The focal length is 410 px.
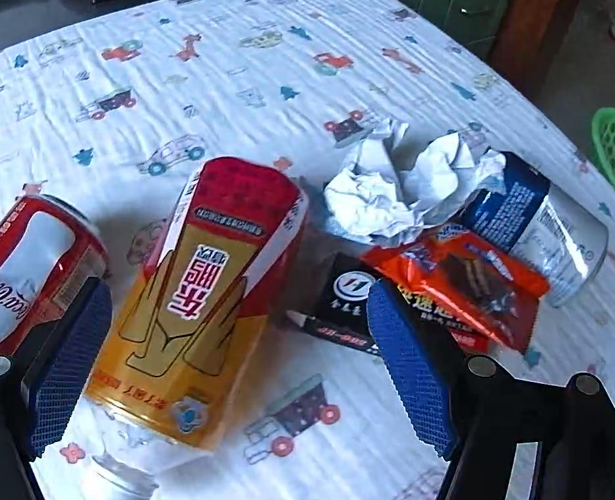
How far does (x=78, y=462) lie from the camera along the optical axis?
17.3cm

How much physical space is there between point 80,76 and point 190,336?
30.4cm

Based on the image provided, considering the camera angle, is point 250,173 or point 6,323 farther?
point 250,173

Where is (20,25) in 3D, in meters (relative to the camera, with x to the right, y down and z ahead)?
(-0.375, -0.287, 0.377)

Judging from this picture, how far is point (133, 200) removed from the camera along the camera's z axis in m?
0.259

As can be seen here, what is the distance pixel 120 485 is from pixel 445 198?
206 mm

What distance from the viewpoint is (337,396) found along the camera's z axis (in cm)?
21.8

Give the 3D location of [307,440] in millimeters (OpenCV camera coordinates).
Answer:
(4, 103, 203)

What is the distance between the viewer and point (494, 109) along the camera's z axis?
1.229 ft

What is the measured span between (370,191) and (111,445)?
0.573ft

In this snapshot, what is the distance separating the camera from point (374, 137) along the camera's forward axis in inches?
10.70

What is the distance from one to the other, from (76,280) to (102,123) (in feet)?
0.560

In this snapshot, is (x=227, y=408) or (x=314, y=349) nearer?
(x=227, y=408)

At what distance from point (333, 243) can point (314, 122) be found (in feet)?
0.377

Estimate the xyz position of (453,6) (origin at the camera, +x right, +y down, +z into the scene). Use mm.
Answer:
(378, -553, 806)

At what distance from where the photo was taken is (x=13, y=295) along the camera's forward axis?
6.10 inches

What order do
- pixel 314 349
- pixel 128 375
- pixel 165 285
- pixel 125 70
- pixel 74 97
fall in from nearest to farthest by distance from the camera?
pixel 128 375 → pixel 165 285 → pixel 314 349 → pixel 74 97 → pixel 125 70

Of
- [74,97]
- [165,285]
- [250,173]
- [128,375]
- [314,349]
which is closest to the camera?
[128,375]

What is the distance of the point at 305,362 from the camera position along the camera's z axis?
0.738 feet

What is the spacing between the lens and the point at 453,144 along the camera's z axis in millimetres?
215

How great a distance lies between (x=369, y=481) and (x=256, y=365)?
0.093 meters

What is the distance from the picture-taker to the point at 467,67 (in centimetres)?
40.9
